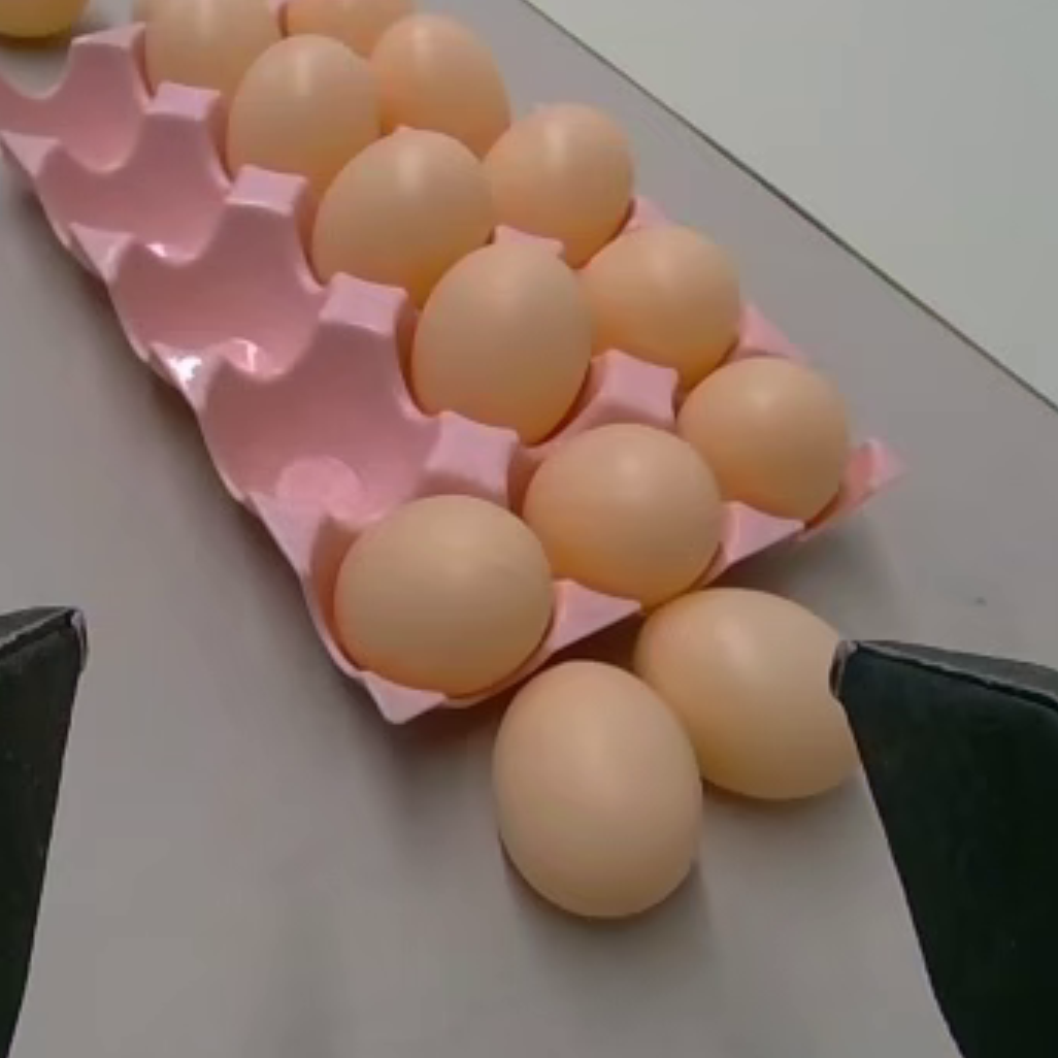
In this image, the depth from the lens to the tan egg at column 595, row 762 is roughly 0.212 metres.
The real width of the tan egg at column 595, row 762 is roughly 0.036 metres.
